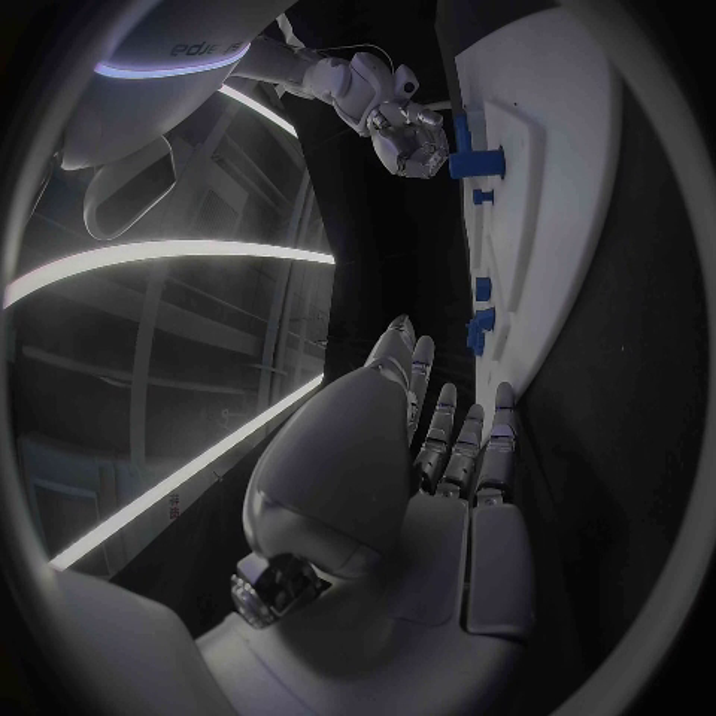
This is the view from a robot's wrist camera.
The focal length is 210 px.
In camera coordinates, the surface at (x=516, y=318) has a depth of 0.117 metres.
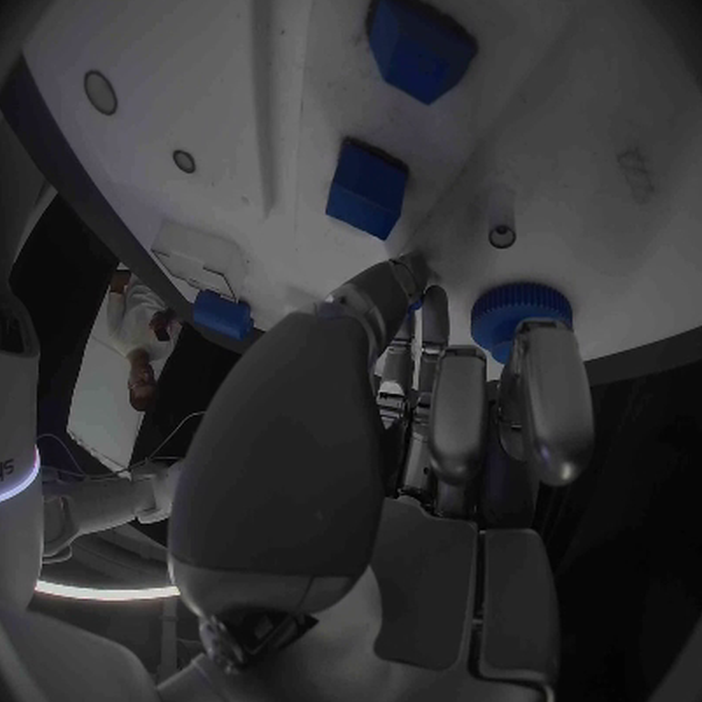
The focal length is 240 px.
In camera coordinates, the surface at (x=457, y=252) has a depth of 0.089 metres.
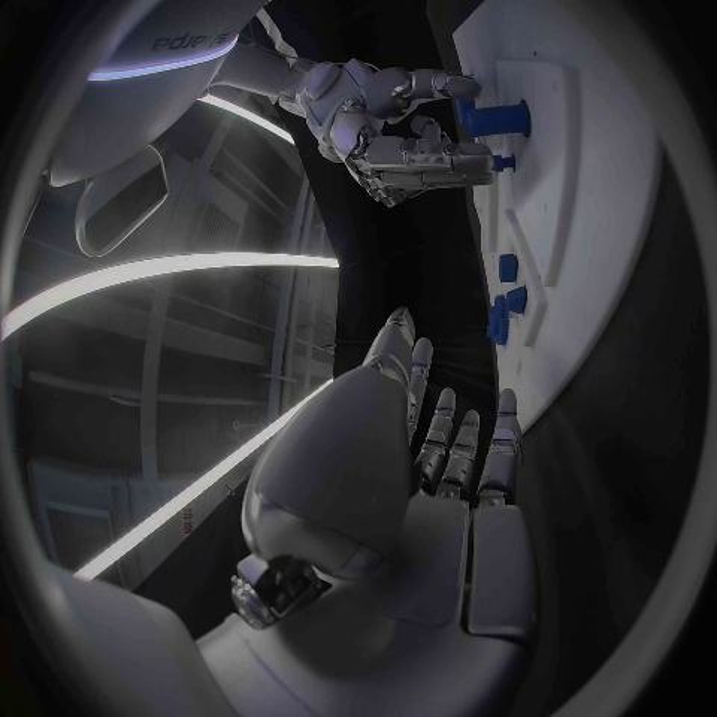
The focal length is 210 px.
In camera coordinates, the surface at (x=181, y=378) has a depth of 1.571 metres.
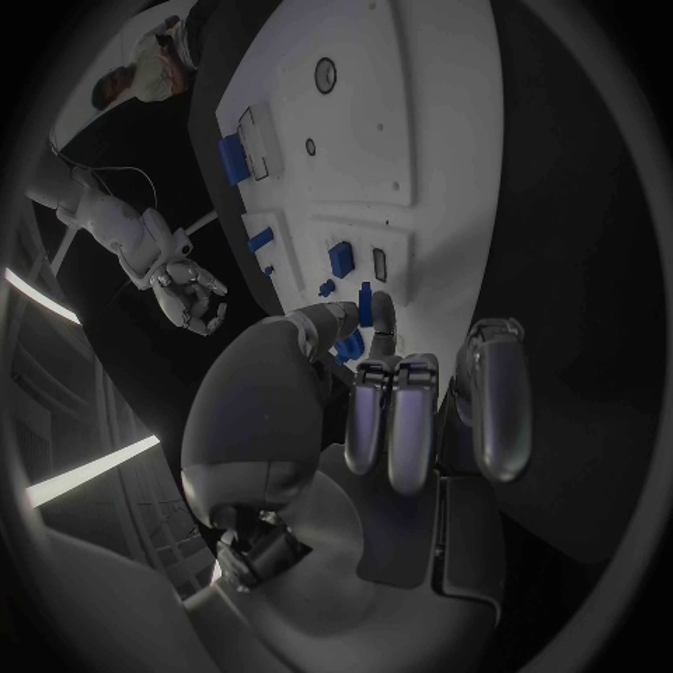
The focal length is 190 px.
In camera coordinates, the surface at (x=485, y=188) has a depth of 0.065 metres.
